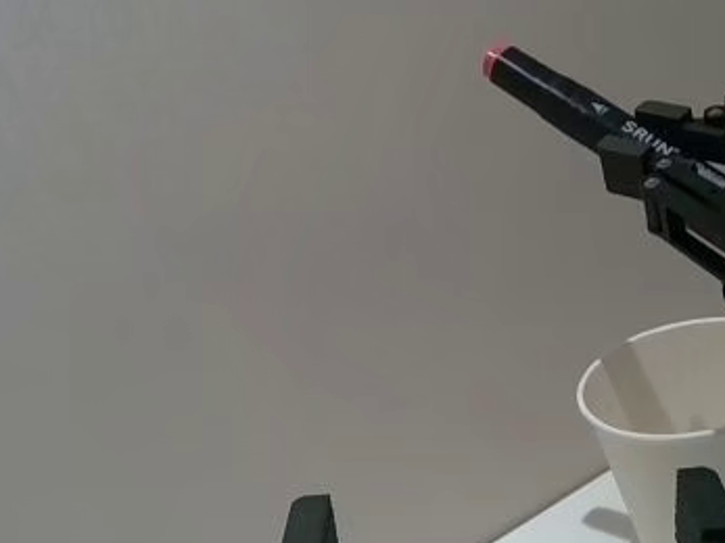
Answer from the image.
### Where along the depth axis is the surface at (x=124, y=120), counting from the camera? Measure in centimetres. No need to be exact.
around 34 centimetres

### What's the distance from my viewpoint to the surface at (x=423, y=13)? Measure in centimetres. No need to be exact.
around 37 centimetres

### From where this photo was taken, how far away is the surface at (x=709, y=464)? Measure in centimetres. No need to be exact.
around 26 centimetres

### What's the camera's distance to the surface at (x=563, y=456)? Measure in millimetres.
around 436 millimetres

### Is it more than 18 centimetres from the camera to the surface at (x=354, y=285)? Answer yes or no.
yes

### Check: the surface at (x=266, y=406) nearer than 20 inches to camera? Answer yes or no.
yes

